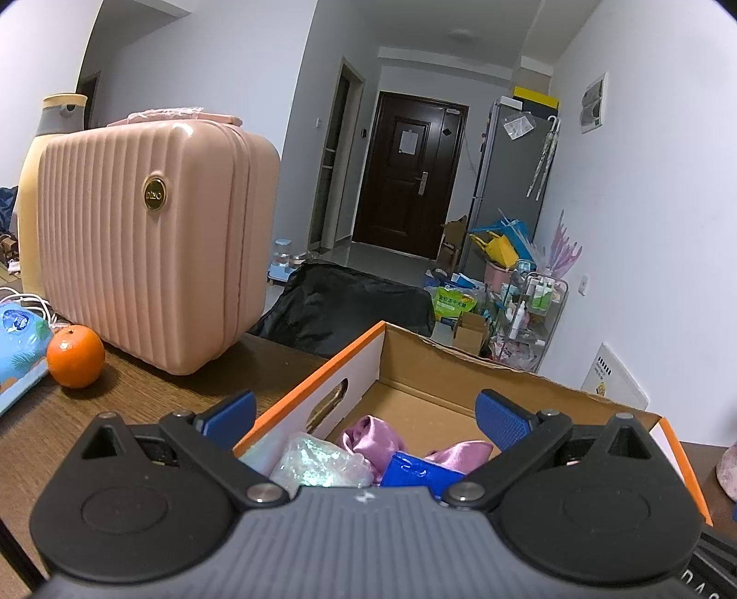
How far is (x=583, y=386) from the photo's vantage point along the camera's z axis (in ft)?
3.736

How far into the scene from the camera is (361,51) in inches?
118.43

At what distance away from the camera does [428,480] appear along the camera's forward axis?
0.174 m

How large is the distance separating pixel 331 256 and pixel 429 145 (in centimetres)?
195.1

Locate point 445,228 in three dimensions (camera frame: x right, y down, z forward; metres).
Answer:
(0.944, -0.953, 4.020)

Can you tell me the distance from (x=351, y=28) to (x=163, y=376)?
359.8cm

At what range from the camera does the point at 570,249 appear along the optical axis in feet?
5.449

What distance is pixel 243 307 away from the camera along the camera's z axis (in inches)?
12.92

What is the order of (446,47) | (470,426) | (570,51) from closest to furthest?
1. (470,426)
2. (570,51)
3. (446,47)

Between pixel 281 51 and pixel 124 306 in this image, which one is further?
pixel 281 51

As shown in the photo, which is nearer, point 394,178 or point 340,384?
point 340,384

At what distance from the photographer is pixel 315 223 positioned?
3.539 m

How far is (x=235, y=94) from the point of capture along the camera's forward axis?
7.158ft

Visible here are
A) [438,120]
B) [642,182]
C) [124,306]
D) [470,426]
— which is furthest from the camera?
[438,120]

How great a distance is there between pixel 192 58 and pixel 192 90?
0.333 meters

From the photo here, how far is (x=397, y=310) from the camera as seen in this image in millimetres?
1019

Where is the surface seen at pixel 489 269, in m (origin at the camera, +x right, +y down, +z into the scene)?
(0.896, -0.277, 2.397)

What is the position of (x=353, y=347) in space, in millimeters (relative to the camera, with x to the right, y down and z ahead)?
(-11, 32, 282)

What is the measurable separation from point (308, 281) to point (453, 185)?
11.776 ft

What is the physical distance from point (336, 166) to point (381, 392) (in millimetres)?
3698

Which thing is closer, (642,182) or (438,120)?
(642,182)

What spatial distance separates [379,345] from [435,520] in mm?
288

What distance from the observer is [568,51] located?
1.888 meters
